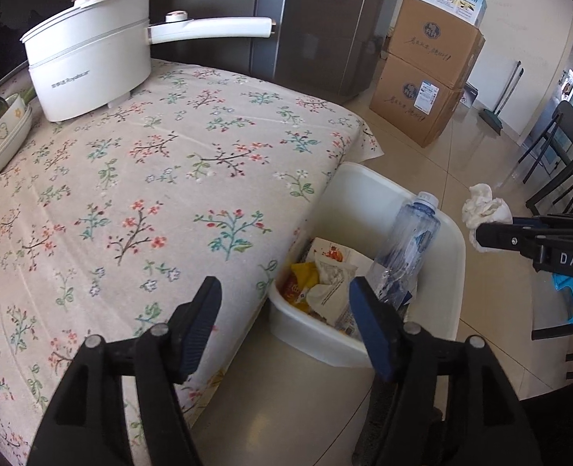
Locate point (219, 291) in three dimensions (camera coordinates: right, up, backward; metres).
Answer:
(-0.032, -0.028, -0.112)

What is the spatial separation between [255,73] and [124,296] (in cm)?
50.7

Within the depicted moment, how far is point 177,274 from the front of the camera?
148 mm

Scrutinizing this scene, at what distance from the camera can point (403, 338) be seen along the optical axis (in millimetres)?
72

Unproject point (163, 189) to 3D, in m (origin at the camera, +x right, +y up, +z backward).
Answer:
(-0.105, 0.037, -0.186)

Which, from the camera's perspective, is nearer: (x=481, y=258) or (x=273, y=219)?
(x=273, y=219)

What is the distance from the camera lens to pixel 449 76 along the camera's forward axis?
0.611 metres

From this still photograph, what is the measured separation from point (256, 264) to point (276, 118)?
0.188 meters

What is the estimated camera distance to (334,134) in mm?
255

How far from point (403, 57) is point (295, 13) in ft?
2.122

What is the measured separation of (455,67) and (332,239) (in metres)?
0.844

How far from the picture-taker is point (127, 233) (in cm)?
15.8

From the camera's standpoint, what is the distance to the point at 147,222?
166 mm

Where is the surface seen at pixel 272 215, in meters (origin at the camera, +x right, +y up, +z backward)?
(-0.011, 0.014, -0.185)

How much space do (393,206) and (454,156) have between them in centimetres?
93.9

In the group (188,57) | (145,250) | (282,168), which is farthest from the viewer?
(188,57)

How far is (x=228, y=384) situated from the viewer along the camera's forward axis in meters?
0.362

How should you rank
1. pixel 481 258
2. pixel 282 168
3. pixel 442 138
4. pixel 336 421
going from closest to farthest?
pixel 282 168 → pixel 336 421 → pixel 481 258 → pixel 442 138

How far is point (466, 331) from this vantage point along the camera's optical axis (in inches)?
18.51

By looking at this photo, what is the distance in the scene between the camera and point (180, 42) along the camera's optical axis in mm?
482

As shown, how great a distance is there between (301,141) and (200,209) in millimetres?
131

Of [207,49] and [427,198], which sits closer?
[427,198]

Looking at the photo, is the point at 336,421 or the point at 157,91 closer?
the point at 157,91
